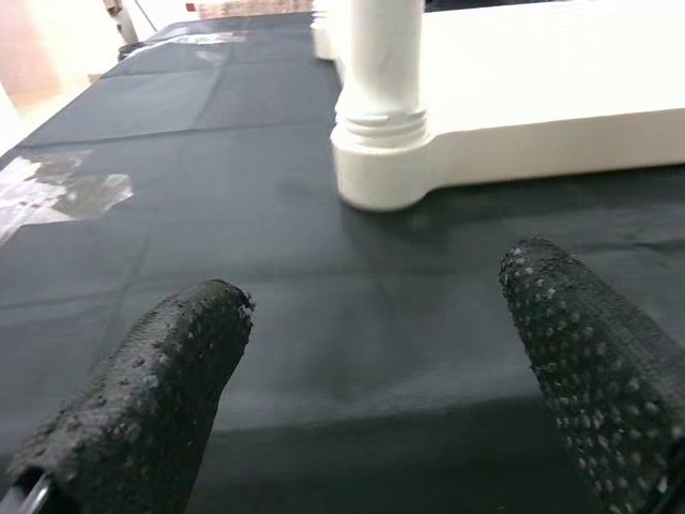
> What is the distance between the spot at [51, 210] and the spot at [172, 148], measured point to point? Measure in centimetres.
9.5 cm
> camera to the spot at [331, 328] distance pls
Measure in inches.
6.4 in
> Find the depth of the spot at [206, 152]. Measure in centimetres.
31.1 cm
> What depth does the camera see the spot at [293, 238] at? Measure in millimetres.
214 mm
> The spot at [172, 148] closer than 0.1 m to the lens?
No
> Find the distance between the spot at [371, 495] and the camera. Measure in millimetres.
127 mm
